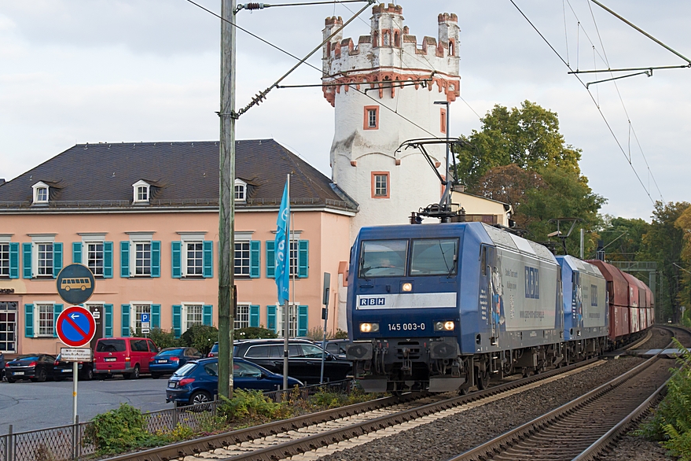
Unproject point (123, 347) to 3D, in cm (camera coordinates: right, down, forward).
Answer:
(-863, 452, 4272)

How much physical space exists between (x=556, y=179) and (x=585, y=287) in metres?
42.6

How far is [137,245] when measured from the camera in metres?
54.3

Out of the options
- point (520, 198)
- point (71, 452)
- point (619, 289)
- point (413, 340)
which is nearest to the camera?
point (71, 452)

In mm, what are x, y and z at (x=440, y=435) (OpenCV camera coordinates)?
(1433, 3080, 16435)

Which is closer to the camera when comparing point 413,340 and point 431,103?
point 413,340

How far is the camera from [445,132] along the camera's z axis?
5968 centimetres

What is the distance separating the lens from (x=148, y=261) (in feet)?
177

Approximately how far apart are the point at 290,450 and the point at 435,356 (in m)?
6.57

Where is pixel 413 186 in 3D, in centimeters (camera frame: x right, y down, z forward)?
(354, -228, 5678)

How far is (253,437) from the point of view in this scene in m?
16.1

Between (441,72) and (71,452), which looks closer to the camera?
(71,452)

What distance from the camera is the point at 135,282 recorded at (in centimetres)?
5417

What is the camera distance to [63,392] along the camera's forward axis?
3359 centimetres

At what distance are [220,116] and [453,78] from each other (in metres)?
39.5

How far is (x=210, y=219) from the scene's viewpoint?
52.9 m

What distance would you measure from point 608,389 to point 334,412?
9455mm

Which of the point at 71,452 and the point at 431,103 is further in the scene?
the point at 431,103

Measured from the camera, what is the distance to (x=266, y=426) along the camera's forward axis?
16551 mm

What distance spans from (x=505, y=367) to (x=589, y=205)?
54.8m

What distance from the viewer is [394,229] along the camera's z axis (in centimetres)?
2183

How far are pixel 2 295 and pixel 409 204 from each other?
20991 millimetres

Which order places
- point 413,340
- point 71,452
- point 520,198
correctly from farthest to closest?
point 520,198, point 413,340, point 71,452
